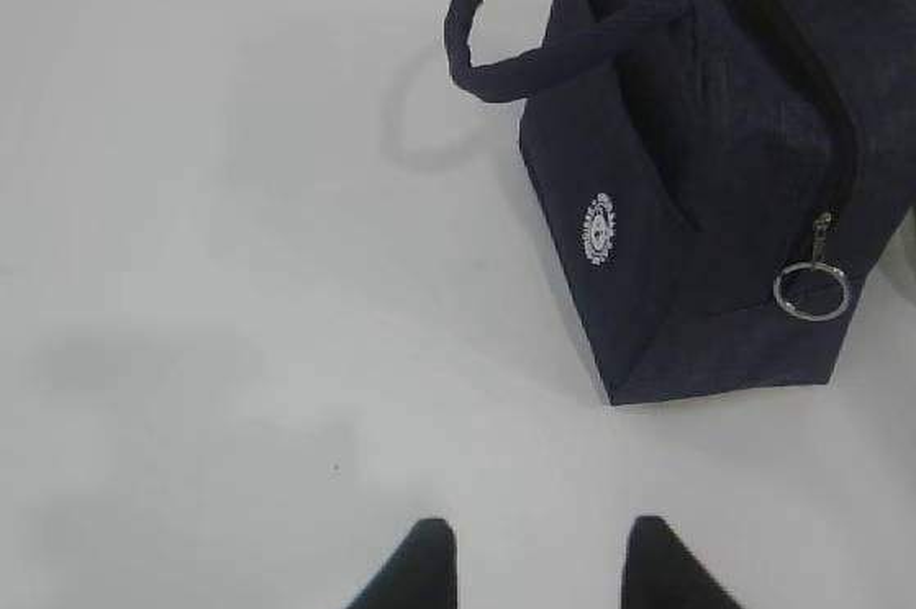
In the direction the gripper is pointing, how far off is the small white round logo at pixel (x=598, y=225)? Reply in plain English.
Along where the gripper points, the separation between its tips and the small white round logo at pixel (x=598, y=225) is 10.9 inches.
Vertically, in the tool's frame, how far is it from the tool tip's line to the bag at pixel (x=730, y=151)? Reply in plain English.
For the arm to point straight at the bag at pixel (x=730, y=151), its up/down shift in the gripper's own frame is 1.6 inches up.
how far left or right do the fingers have to go to be in line with the bag at pixel (x=730, y=151)
Reply in plain English.
The lateral offset of the bag at pixel (x=730, y=151) from the gripper fingertips is 2.7 inches right.
Check whether the end effector's approach axis comes within 0.5 inches of the small white round logo at pixel (x=598, y=225). True or false?
false
how far is the bag at pixel (x=730, y=151) in front of gripper along the direction its pointing
Reply in plain English.
Depth-wise, along the approach, the bag at pixel (x=730, y=151) lies in front of the fingers by 7.4 inches.
